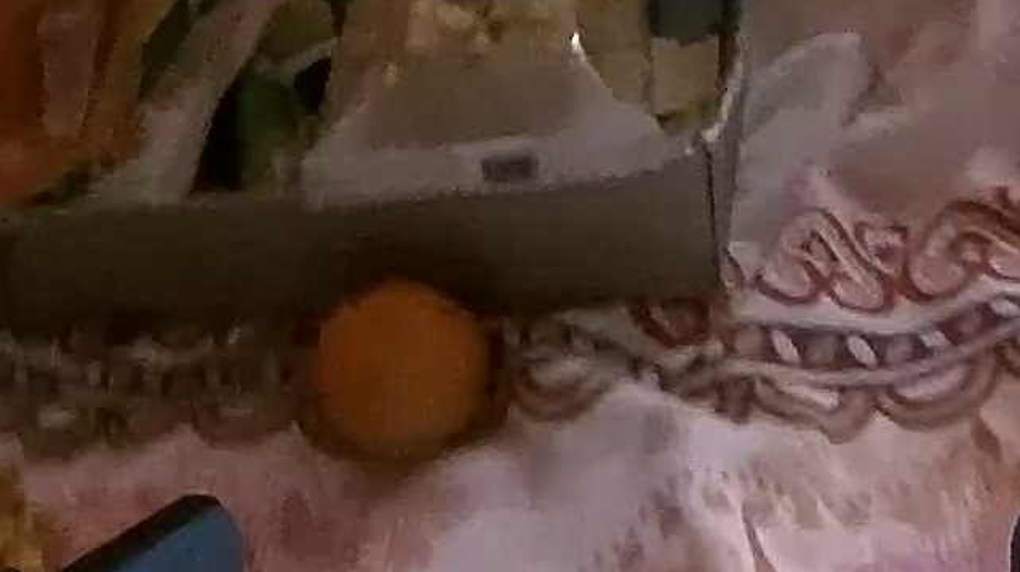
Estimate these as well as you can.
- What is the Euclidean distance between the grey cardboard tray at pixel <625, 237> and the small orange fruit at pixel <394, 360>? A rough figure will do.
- The distance is about 5 centimetres.
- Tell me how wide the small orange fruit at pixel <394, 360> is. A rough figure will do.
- Around 3 centimetres across.
